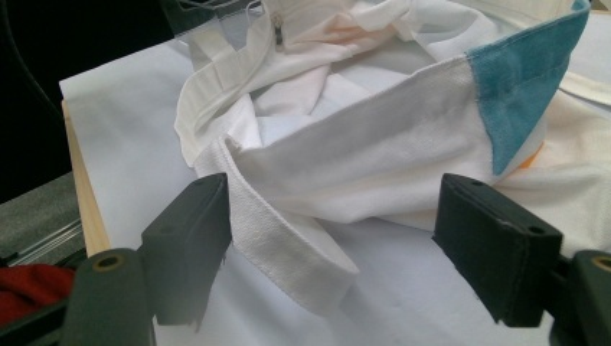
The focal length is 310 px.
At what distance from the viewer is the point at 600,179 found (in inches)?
5.86

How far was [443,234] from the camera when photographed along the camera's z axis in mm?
93

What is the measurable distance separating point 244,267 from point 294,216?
41 mm

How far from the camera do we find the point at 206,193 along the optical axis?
0.085 meters

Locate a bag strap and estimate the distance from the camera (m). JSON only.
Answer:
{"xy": [288, 244], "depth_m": 0.121}

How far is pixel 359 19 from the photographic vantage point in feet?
1.035

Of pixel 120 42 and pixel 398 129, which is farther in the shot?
pixel 120 42

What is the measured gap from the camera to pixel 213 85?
28.1cm

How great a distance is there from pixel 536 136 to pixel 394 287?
0.358ft

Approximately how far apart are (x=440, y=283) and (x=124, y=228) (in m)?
0.209

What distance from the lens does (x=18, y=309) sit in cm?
26.1

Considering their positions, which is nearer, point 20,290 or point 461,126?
point 461,126

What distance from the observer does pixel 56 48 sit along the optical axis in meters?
0.989

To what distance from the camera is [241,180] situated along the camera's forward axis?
0.415 feet

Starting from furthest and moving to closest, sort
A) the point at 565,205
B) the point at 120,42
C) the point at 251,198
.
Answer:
the point at 120,42 > the point at 565,205 > the point at 251,198

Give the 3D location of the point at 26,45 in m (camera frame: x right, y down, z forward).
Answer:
(-0.864, -0.395, 0.968)

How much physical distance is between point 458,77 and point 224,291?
0.158m

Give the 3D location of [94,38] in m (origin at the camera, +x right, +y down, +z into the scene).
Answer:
(-0.677, -0.432, 0.999)
